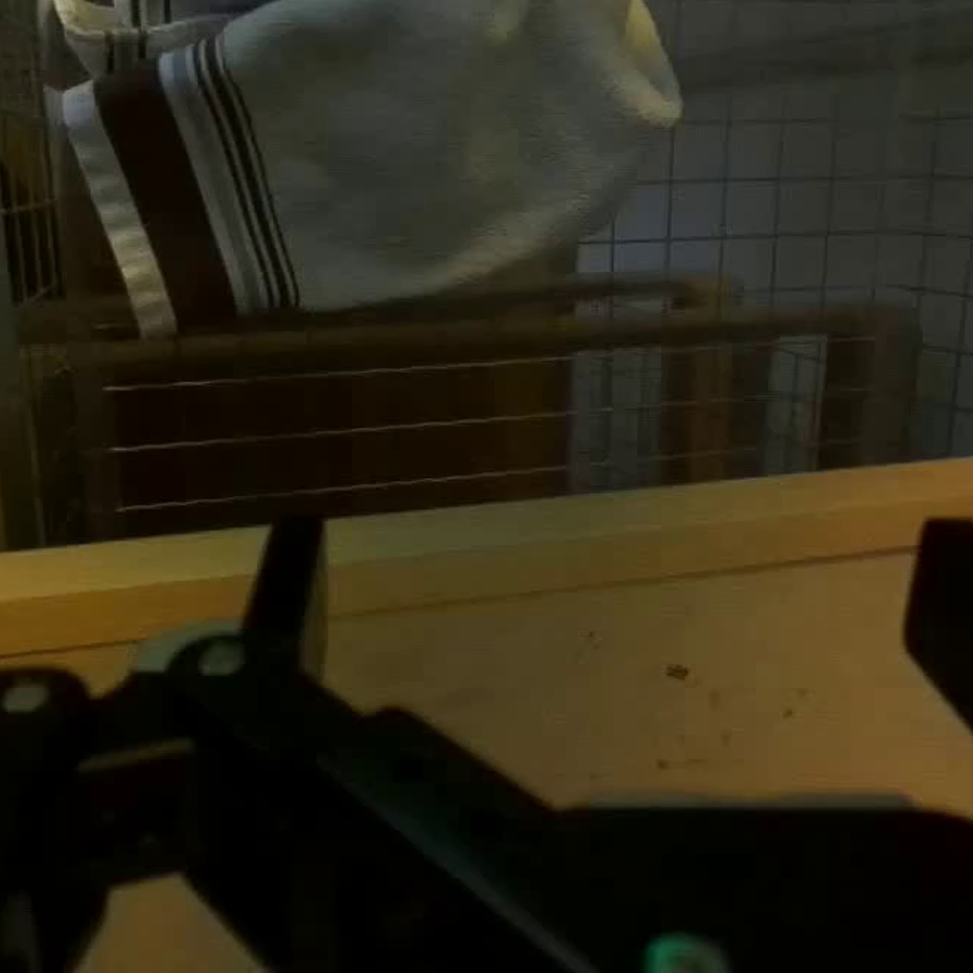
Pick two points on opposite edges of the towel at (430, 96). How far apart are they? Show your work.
Actual span: about 29.0 cm
Opposite edges: (65, 125), (673, 78)
Span in the image = sqrt((673 - 65)^2 + (125 - 78)^2) = 610 px
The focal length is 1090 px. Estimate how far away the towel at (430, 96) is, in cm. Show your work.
Depth = focal length * actual span / span in the image = 1090 * 29.0 / 610 = 51.8 cm
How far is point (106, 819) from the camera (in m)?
0.112
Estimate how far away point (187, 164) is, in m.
0.505
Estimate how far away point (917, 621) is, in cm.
15.8
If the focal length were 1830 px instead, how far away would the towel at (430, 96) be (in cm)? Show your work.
Depth = focal length * actual span / span in the image = 1830 * 29.0 / 610 = 87.0 cm
